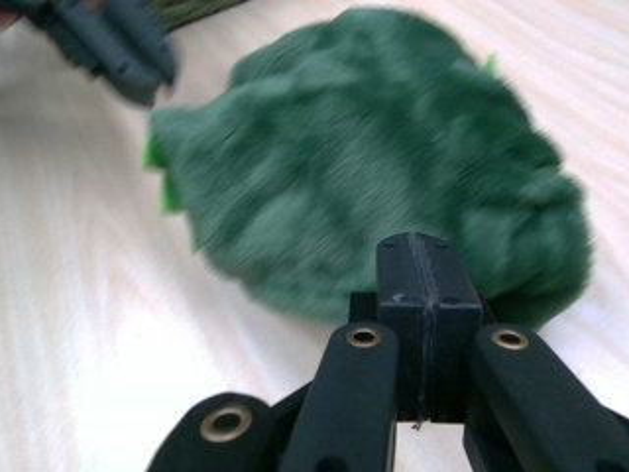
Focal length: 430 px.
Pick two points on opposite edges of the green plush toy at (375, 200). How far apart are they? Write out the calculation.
Actual size ≈ 12.4 cm
Endpoints: (245, 283), (522, 107)
Size in the image = √((522 - 245)² + (283 - 107)²) = 328 px
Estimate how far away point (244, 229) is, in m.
0.15
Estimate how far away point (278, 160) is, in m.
0.15
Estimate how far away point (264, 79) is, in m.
0.16
